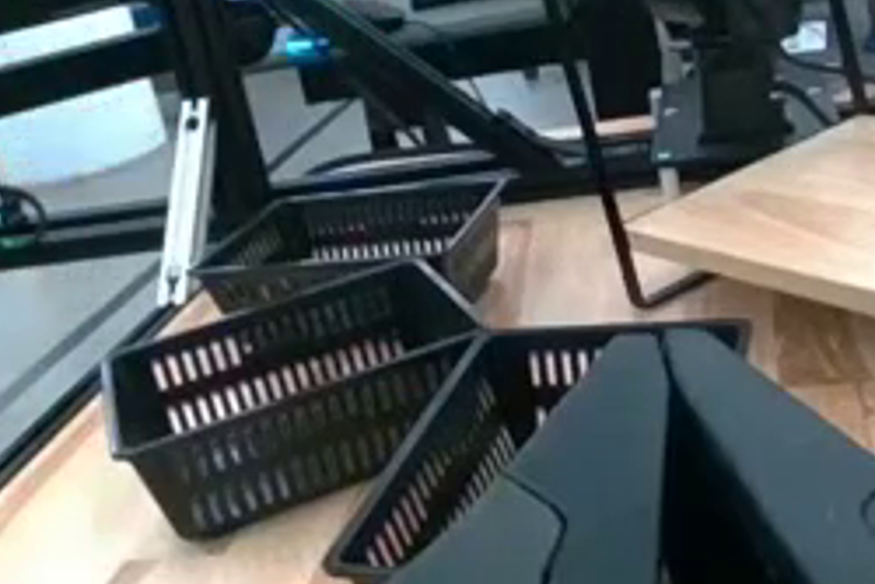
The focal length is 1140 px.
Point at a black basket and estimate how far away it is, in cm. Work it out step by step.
Location: (215, 442)
Edges: (119, 458), (466, 348)
Apparent size = √((466 − 119)² + (458 − 348)²) = 364 px
Physical size ≈ 14.7 cm
Distance from the camera = focal length × physical size ÷ apparent size = 1140 × 14.7 ÷ 364 = 46.0 cm
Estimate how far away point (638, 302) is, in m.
0.60
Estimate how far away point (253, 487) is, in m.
0.48
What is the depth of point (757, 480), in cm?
7.4
